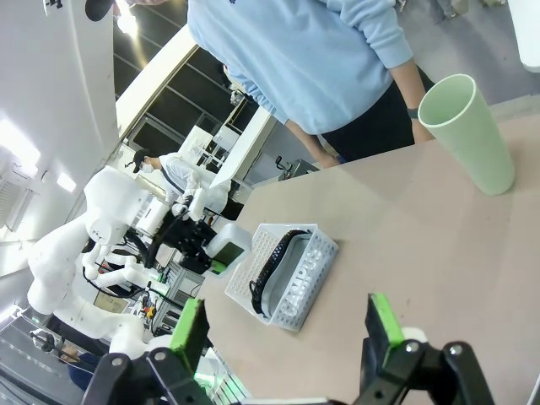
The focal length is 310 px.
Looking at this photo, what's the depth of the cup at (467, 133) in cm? 28.0
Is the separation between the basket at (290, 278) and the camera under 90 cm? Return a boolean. true
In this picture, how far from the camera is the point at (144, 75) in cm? 474.0
